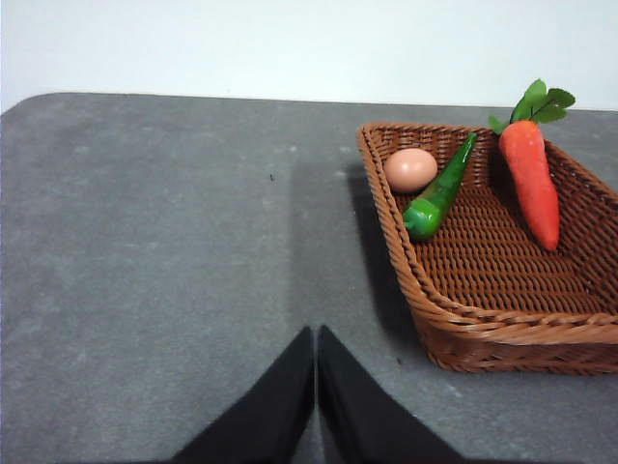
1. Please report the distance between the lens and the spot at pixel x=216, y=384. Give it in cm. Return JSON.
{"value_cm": 25.1}
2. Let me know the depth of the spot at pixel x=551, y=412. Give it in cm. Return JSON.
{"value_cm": 25.0}
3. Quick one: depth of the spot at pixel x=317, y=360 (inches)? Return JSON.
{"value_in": 4.3}
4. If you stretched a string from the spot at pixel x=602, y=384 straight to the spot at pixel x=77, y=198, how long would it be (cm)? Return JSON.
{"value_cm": 44.1}
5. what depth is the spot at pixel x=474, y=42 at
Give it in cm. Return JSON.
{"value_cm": 70.4}
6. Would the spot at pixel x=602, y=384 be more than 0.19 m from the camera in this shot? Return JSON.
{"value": true}
